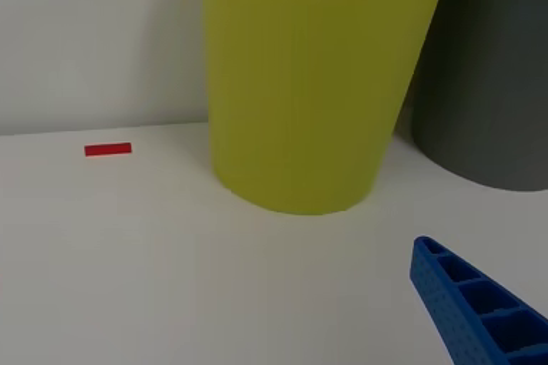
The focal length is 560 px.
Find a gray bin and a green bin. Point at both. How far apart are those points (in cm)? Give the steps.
Gray bin: pixel (503, 56), depth ≈ 46.0 cm
Green bin: pixel (318, 56), depth ≈ 39.1 cm
Gap in the image plane ≈ 16.6 cm
Depth gap = 46.0 - 39.1 = 6.9 cm
Distance = √(gap in the image plane² + depth gap²) = √(16.6² + 6.9²) = 18.0 cm
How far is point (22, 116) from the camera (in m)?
0.571
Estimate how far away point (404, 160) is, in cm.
55.8
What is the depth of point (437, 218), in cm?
48.0
